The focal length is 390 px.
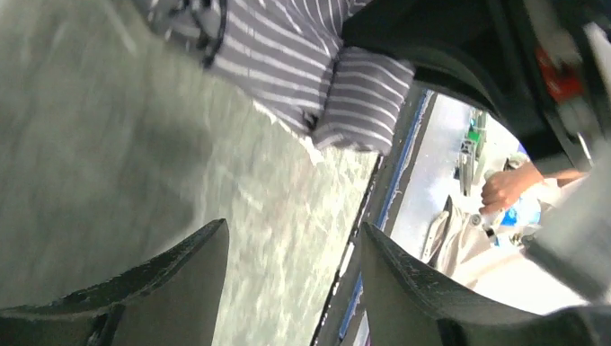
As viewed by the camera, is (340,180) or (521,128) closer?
(521,128)

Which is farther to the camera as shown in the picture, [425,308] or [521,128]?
[521,128]

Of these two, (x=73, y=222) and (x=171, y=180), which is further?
(x=171, y=180)

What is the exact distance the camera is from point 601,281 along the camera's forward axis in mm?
91

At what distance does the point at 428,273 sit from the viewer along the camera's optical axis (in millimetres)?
93

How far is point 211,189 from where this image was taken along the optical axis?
160mm

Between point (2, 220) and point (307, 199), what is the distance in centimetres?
16.6

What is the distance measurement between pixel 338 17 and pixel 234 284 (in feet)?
0.470

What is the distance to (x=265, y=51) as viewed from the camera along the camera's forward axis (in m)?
0.151

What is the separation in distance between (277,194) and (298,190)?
0.074 ft

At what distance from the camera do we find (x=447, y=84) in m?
0.187

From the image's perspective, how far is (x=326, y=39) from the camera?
0.187 metres

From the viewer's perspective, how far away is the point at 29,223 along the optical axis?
0.101 metres

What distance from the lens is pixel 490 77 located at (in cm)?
12.9

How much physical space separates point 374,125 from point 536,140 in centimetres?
7.1

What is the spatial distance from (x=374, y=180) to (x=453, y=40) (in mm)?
210

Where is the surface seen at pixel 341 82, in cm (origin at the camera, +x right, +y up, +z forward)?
(1.8, 4.4, 18.9)

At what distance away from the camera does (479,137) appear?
916mm

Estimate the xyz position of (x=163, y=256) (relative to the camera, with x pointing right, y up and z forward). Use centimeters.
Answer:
(-3.8, -2.2, 10.3)

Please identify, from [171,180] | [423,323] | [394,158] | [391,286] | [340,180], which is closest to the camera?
[423,323]

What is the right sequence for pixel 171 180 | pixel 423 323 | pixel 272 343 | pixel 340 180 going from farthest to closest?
1. pixel 340 180
2. pixel 272 343
3. pixel 171 180
4. pixel 423 323

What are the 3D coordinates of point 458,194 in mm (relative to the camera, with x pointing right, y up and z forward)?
(441, -62, 1108)
